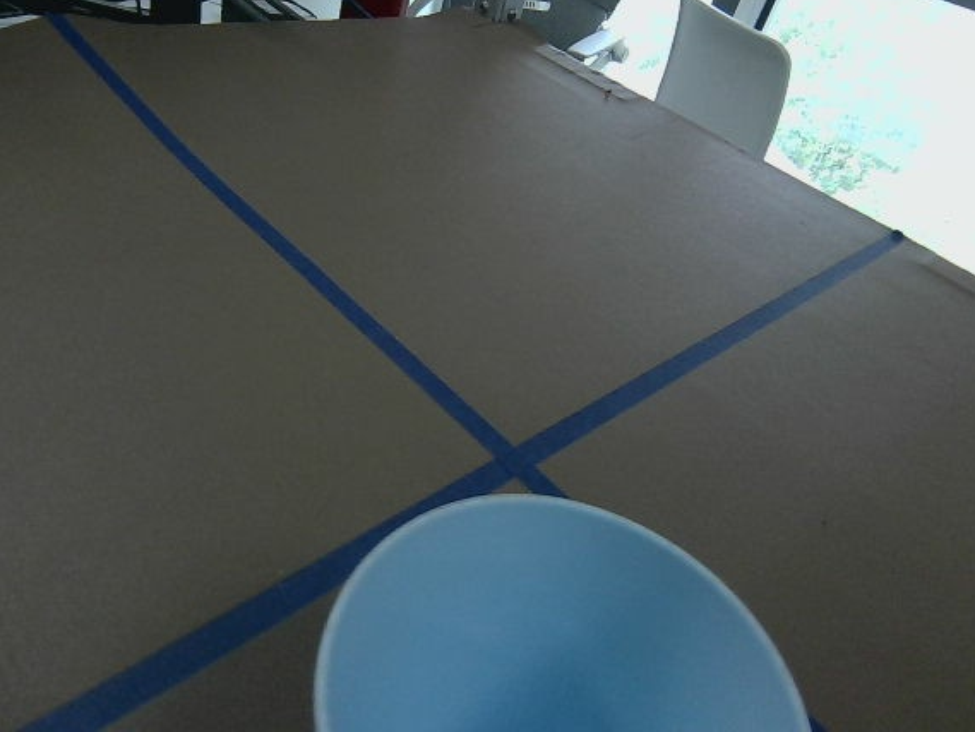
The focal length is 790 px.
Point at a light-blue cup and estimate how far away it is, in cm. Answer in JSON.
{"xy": [518, 612], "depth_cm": 16.4}
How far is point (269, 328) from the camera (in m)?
0.305
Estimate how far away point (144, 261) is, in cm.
32.0
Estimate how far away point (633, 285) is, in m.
0.397
